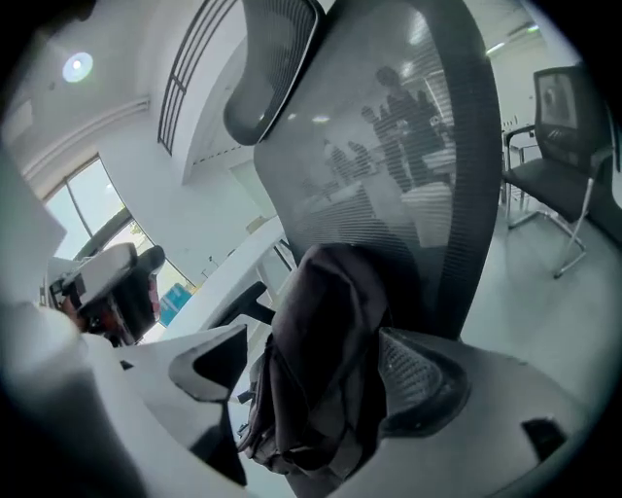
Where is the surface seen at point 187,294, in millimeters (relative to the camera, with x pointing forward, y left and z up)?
(1603, 1671, -528)

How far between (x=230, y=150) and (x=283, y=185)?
428.7 cm

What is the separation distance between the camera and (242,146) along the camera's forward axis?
133.48 inches

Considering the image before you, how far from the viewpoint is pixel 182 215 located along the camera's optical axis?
91.03 inches

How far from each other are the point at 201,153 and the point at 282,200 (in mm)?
3481

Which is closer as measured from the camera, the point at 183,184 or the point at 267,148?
the point at 267,148

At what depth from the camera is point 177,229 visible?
2.241 metres

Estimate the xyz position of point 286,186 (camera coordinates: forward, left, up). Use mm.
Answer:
(326, 59, 162)

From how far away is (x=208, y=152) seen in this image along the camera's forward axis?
7.909 ft

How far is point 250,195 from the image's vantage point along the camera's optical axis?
3.494m

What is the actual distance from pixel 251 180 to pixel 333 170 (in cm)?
418.0

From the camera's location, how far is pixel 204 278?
2.538m

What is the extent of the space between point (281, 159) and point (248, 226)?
342.3cm

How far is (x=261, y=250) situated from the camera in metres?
0.420

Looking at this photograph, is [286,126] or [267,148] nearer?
[286,126]

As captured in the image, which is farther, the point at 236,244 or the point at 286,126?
the point at 236,244

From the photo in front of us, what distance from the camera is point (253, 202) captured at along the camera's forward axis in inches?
139.00
